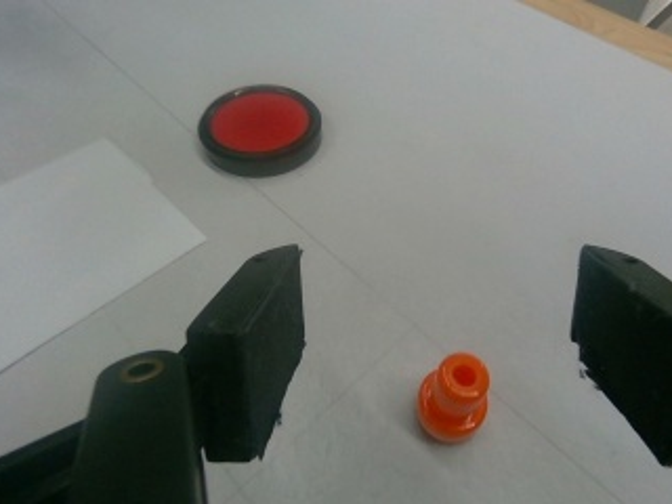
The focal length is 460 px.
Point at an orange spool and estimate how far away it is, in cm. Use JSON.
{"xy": [452, 393], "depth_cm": 14.8}
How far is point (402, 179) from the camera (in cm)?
25.4
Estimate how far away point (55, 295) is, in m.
0.20
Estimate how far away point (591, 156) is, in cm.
27.5
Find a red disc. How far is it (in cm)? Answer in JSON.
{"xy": [261, 120], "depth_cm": 25.9}
